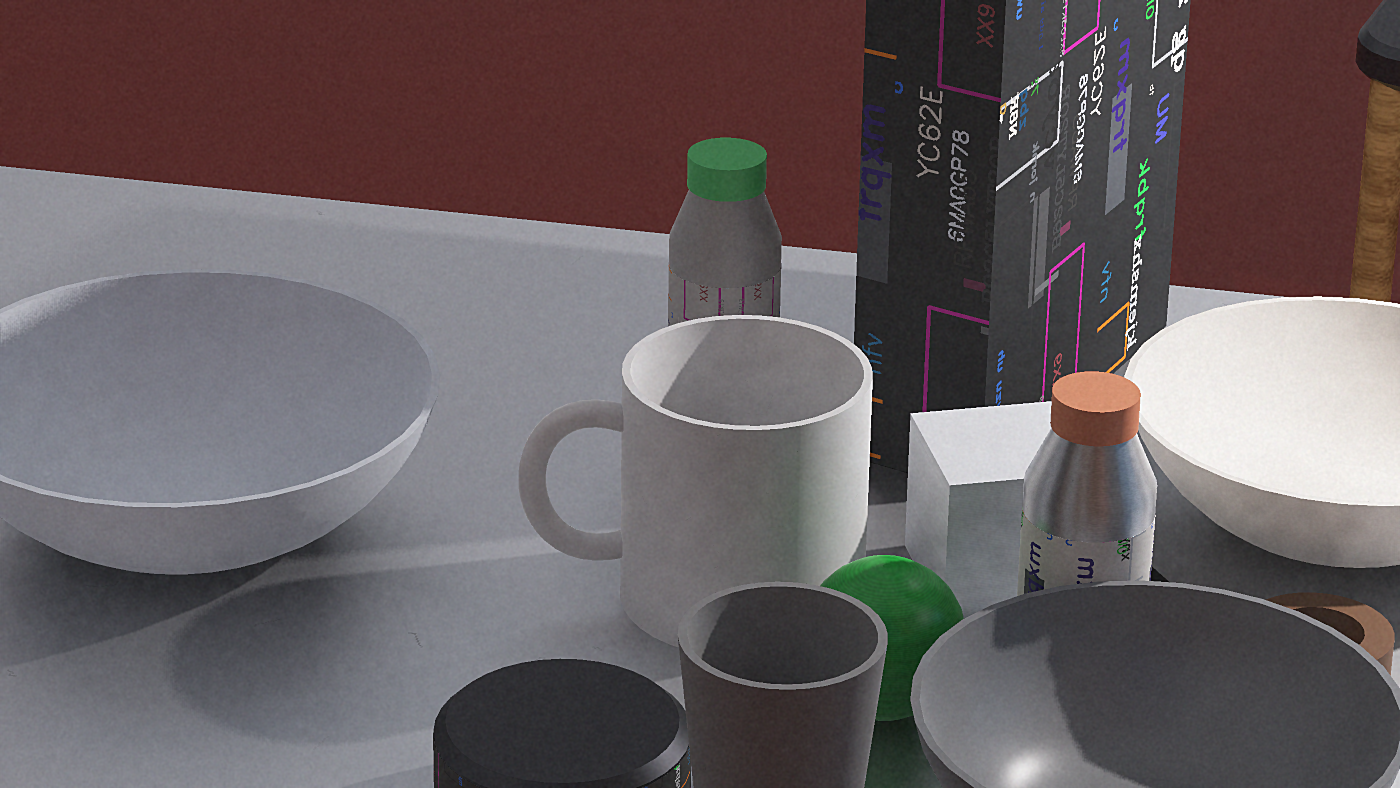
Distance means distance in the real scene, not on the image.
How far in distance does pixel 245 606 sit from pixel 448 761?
174 mm

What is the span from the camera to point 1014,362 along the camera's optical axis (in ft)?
5.272

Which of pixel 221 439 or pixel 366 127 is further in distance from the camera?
pixel 366 127

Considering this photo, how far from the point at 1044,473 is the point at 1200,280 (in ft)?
7.011

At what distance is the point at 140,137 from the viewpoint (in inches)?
148.90

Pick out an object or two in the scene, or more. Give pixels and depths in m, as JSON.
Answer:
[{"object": "mug", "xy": [722, 476], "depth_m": 1.469}]

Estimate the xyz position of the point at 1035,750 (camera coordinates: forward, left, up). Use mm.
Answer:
(1430, -113, -120)

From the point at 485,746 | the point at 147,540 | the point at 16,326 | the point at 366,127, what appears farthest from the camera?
the point at 366,127

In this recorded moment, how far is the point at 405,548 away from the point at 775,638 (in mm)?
246

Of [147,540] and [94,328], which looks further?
[94,328]

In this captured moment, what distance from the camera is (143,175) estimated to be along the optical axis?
3.711 m

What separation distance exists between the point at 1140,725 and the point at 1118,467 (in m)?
0.088

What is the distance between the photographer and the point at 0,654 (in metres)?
1.496

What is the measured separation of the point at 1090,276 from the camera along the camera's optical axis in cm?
165.2

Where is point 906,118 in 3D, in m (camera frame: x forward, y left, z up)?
(1.559, -0.076, 0.101)

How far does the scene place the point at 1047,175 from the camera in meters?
1.590

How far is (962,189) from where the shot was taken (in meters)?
1.559

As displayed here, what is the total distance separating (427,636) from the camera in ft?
4.959
